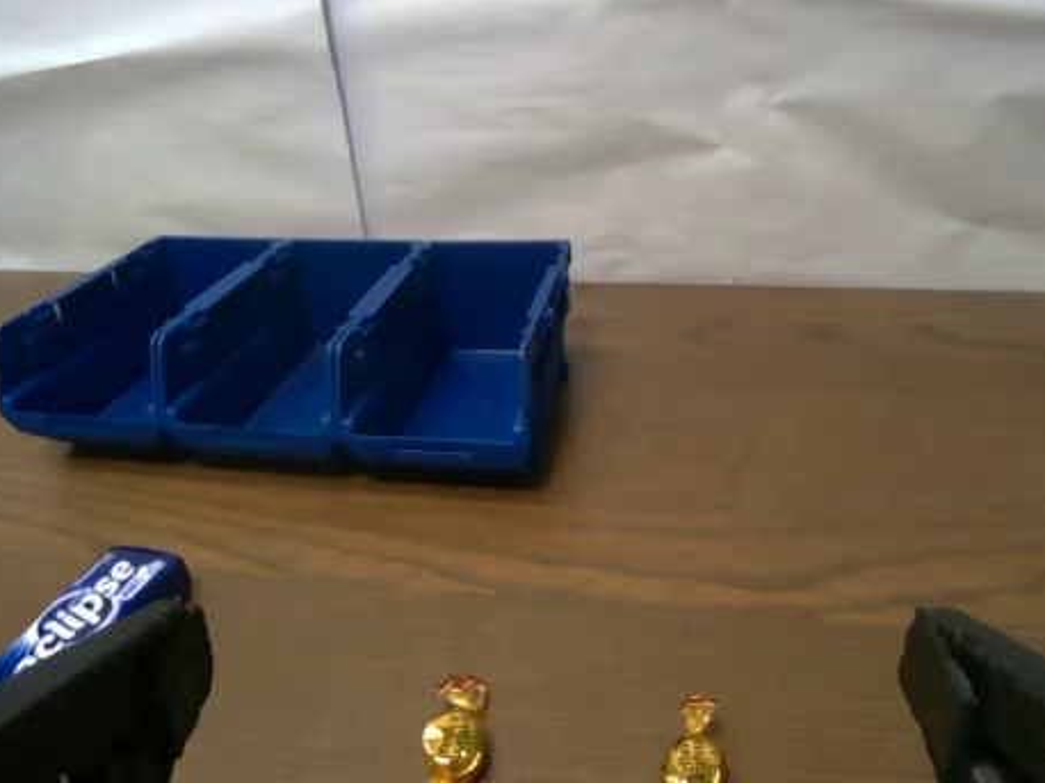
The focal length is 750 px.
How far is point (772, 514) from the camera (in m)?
0.36
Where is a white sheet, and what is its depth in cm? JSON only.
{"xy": [90, 106], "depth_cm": 60.6}
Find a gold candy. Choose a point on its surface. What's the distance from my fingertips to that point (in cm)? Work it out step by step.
Where the fingertips would meet: pixel (566, 609), depth ≈ 9.9 cm
Gold candy: pixel (455, 738), depth ≈ 25.9 cm
Ahead = object depth − fingertip depth = 25.9 − 9.9 = 16.0 cm
Right of the fingertips ≈ -3.8 cm
Down from the fingertips ≈ 9.5 cm
Distance = √(ahead² + right² + down²) = √(16.0² + (-3.8)² + 9.5²) = 19.0 cm
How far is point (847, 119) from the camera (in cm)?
51.7
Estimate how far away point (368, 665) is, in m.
0.30
